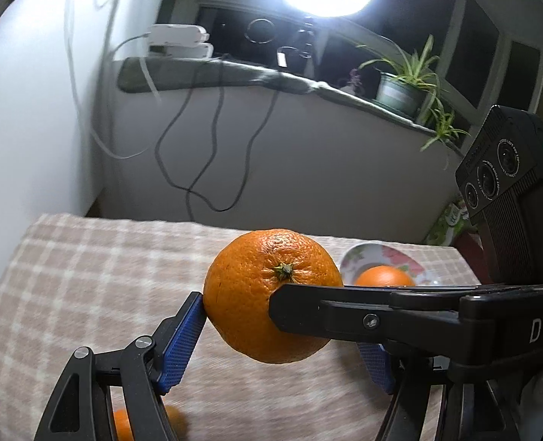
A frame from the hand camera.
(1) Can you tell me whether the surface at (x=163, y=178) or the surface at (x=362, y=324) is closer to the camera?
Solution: the surface at (x=362, y=324)
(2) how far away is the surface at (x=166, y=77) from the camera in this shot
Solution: about 14.3 inches
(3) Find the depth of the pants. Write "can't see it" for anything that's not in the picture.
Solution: can't see it
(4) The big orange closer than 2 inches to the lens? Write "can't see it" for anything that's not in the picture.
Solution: no
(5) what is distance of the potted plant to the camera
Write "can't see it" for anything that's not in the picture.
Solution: about 19.2 inches
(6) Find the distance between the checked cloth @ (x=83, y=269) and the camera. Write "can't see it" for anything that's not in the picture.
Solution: about 7.1 inches
